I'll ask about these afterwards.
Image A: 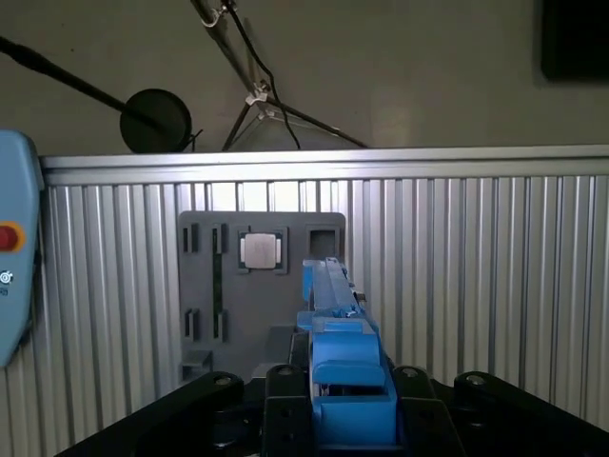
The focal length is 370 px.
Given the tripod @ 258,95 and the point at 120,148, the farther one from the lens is the point at 120,148.
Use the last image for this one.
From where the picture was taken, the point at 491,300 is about 0.47 m away.
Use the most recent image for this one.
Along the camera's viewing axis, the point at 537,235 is 0.46 m out.
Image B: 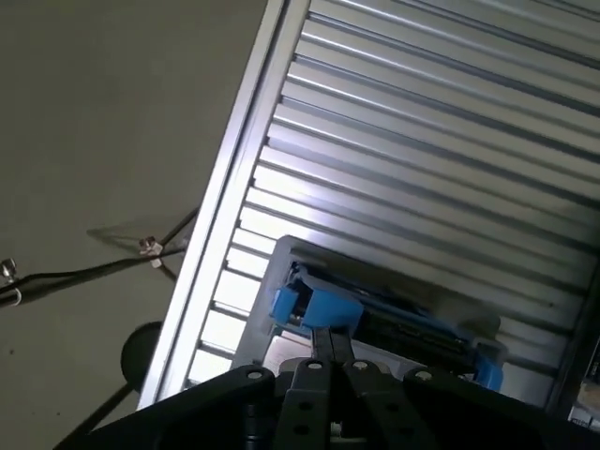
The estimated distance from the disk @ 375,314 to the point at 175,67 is 1.20 m.
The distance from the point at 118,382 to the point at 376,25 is 1.31 m.
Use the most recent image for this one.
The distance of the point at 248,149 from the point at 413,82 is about 0.16 m.
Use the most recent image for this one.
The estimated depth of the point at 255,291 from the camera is 0.34 m.
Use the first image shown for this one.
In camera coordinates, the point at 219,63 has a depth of 1.27 m.
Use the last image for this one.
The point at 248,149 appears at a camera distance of 0.34 m.
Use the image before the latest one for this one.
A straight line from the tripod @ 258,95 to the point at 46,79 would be 0.91 m long.
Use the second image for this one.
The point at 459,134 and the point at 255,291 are 0.24 m apart.
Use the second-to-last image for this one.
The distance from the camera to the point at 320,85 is 1.27 m.
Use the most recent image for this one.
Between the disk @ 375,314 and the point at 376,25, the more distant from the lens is the point at 376,25.
